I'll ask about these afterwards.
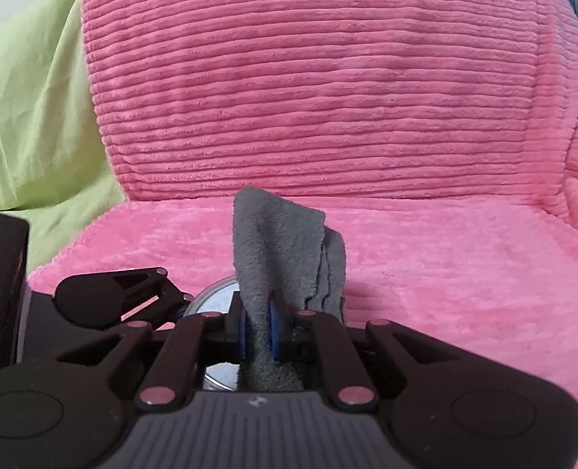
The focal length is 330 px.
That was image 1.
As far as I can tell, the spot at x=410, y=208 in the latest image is 47 cm from the camera.
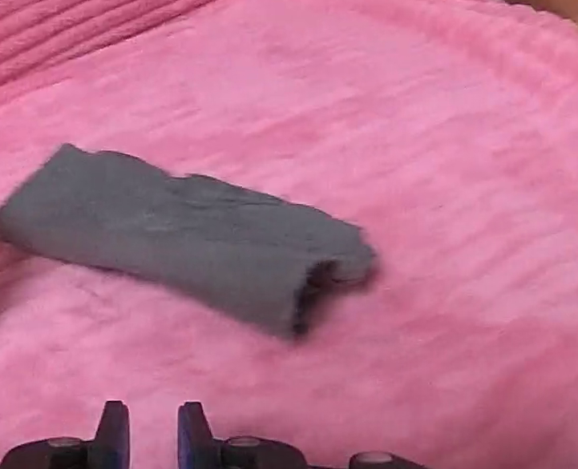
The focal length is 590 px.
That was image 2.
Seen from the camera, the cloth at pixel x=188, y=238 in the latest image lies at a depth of 25 cm.
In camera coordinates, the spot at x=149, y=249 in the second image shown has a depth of 25 cm.
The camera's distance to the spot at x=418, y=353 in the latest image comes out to 22 cm.
